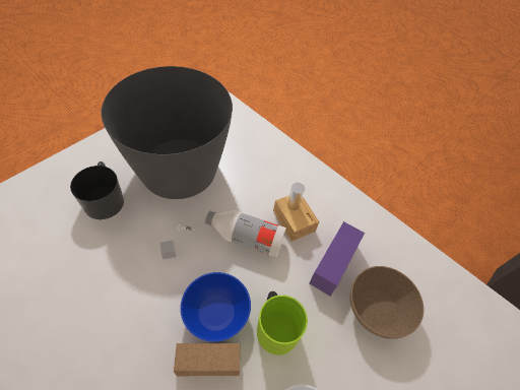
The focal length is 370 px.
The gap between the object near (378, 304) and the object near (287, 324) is 9.3 cm.
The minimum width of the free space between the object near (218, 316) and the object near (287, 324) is 1.7 cm.
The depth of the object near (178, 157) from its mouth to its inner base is 18.7 cm.
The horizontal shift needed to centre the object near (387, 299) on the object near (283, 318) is 19.8 cm.
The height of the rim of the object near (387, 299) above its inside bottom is 5.0 cm.
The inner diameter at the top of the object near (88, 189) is 8.8 cm.
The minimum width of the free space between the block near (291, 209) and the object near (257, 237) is 1.0 cm.
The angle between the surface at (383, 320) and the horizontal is 0 degrees.
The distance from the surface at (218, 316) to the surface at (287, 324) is 12.8 cm.
